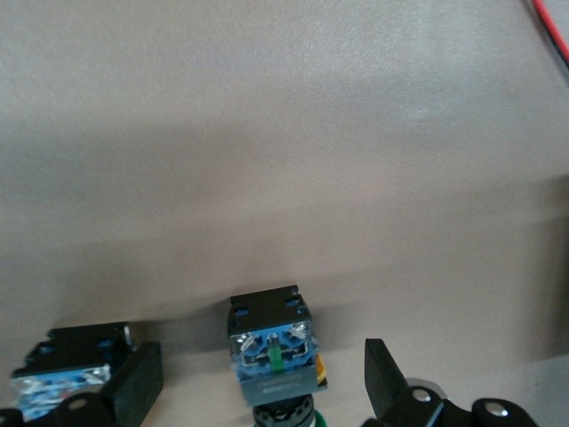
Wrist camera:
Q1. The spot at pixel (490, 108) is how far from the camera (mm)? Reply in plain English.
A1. The spot at pixel (490, 108) appears at a camera distance of 150 millimeters.

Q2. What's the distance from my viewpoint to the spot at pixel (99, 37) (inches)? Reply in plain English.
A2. The spot at pixel (99, 37) lies at roughly 4.6 inches from the camera.

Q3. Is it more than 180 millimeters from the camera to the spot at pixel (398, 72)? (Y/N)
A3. N

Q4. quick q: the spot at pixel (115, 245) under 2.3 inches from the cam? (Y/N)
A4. N

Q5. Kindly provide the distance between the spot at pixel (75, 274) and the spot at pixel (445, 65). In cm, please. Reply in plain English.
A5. The distance of the spot at pixel (75, 274) from the spot at pixel (445, 65) is about 17.8 centimeters.

